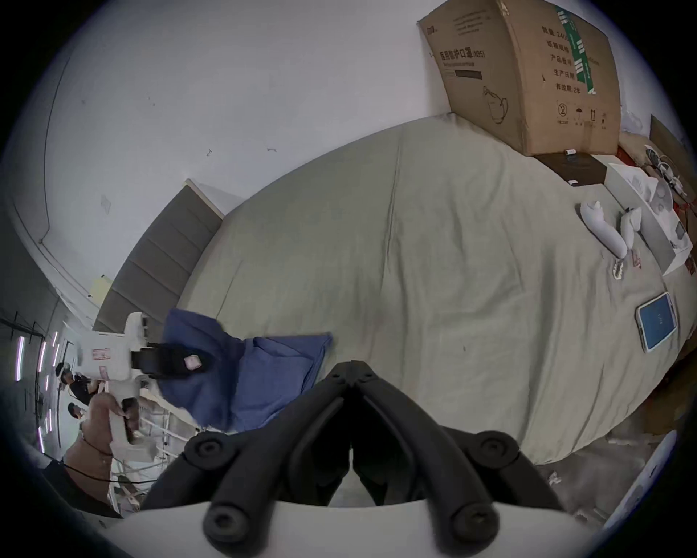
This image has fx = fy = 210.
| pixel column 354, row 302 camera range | 33.2 centimetres |
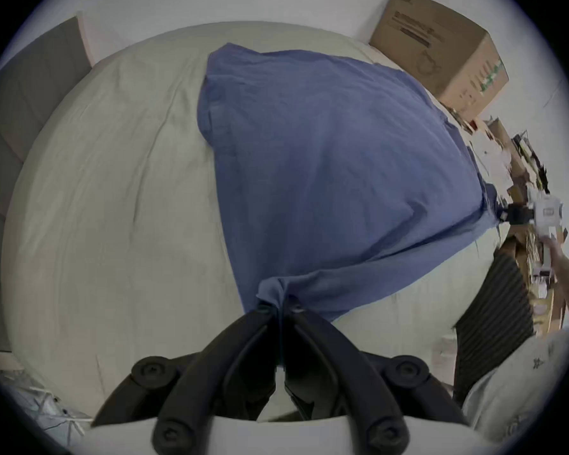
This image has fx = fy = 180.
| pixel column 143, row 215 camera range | 11.9 centimetres |
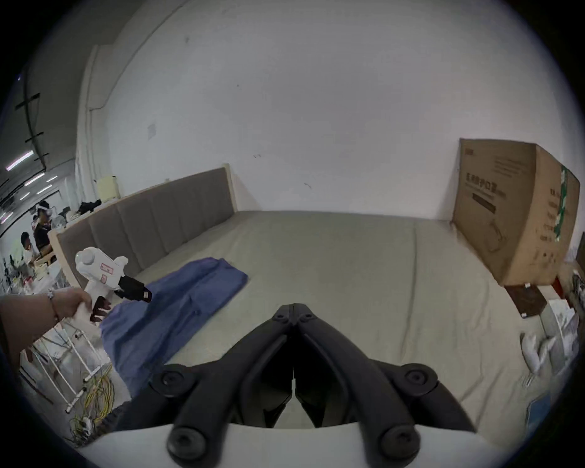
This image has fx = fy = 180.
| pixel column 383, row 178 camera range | 87.0 centimetres |
